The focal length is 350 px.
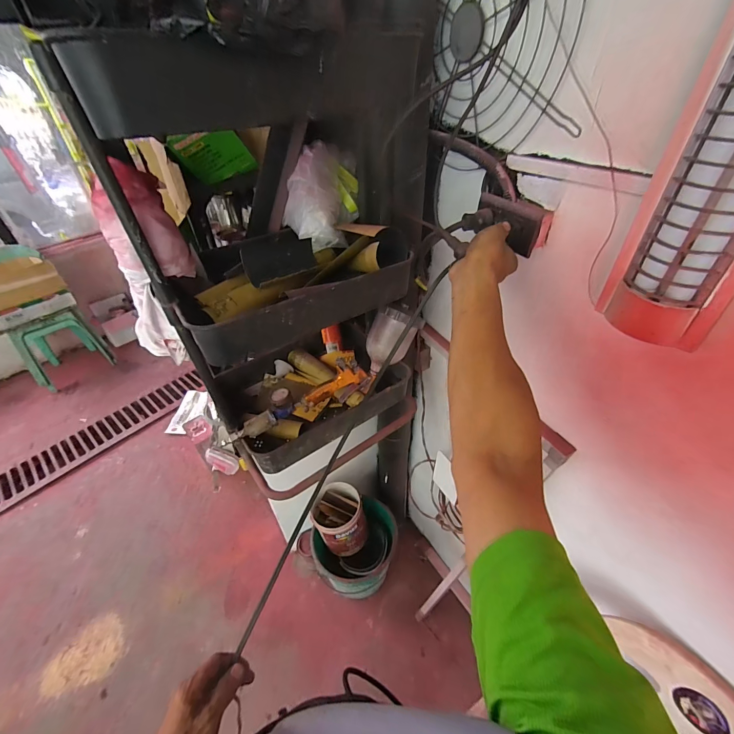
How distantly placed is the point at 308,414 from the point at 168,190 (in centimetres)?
60.0

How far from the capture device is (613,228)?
1.485 feet

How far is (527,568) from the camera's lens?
0.748 ft

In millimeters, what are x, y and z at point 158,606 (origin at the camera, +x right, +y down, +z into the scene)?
(-804, 923, 1333)

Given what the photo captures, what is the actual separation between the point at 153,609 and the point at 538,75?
6.193 ft

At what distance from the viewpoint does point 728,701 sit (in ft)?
1.879

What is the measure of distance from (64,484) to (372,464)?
1.535 m

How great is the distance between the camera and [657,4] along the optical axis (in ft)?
1.204

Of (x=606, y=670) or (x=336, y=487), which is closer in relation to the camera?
(x=606, y=670)

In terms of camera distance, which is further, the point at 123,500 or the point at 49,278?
the point at 49,278

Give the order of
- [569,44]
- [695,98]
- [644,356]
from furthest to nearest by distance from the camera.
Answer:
[644,356] → [569,44] → [695,98]

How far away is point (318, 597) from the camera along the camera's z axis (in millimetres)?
1360

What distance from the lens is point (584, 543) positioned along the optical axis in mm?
722

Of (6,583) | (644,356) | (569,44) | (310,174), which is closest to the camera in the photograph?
(569,44)

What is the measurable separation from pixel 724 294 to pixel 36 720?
201.2 cm

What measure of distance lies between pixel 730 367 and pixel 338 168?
674mm

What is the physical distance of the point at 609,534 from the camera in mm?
670

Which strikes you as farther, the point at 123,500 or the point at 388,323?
the point at 123,500

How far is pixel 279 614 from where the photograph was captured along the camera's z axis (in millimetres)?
1318

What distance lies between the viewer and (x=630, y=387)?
1.766ft

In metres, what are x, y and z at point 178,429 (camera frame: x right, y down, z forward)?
(-1.028, 0.342, 1.885)

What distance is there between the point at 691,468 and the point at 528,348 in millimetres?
295

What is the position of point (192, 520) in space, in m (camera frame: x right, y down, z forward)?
(-0.791, 0.696, 1.569)
